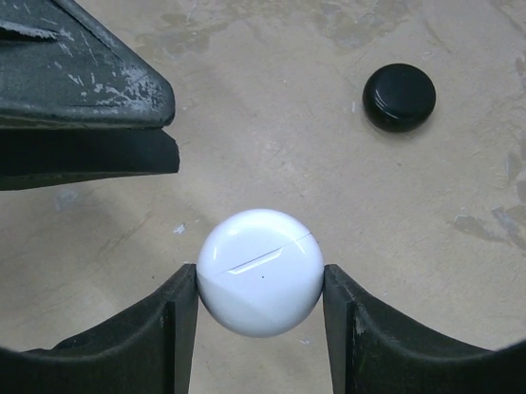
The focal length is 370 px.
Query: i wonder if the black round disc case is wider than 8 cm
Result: No
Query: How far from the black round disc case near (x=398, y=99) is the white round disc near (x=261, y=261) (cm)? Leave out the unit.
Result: 17.7
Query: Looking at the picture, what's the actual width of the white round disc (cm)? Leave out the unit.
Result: 4.6
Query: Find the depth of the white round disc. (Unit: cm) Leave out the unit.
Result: 13.5
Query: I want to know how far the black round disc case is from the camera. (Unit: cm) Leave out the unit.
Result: 24.9
